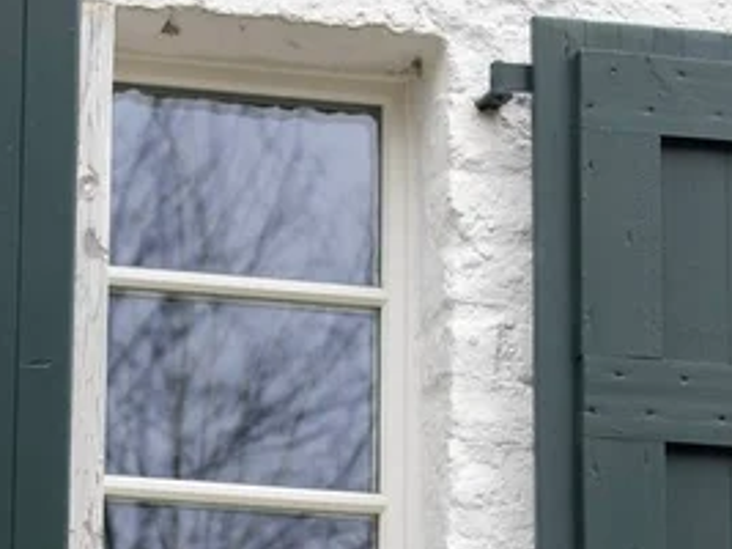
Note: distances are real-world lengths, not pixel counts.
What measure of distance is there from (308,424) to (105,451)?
353 mm

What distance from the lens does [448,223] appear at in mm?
7990

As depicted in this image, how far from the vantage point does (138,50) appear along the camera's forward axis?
8198mm

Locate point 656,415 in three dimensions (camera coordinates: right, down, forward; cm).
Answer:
(45, 22, 775)

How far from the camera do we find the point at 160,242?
8.18 meters

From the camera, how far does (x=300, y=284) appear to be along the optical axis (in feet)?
26.8

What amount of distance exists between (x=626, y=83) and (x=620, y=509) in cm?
71

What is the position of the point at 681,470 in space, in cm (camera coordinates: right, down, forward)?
(49, 30, 778)

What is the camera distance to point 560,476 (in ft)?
25.4

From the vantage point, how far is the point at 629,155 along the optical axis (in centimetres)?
790

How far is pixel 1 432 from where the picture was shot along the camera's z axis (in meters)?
7.44

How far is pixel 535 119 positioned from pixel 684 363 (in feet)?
1.53

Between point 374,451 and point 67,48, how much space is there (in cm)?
91

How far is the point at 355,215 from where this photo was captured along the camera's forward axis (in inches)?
325

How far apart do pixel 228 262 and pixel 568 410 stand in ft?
2.38

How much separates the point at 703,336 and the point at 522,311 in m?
0.30

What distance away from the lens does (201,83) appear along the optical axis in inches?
326

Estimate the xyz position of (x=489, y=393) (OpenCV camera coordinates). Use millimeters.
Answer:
(193, 187, 7899)
